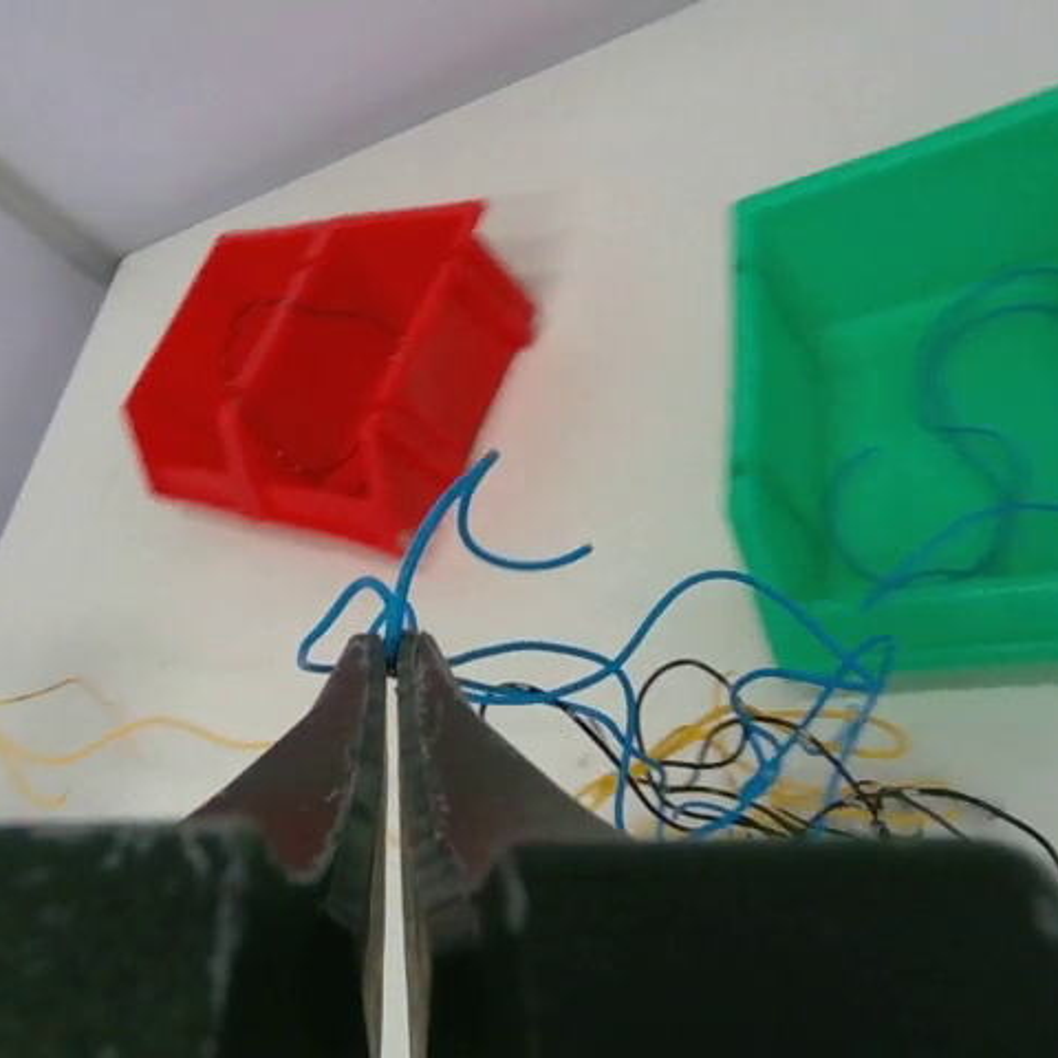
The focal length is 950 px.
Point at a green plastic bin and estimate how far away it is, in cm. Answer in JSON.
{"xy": [962, 413], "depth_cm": 35.6}
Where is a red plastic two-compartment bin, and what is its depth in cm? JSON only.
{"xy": [351, 325], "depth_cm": 56.2}
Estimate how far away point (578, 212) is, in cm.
54.6
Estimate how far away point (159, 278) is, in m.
0.867
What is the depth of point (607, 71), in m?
0.593
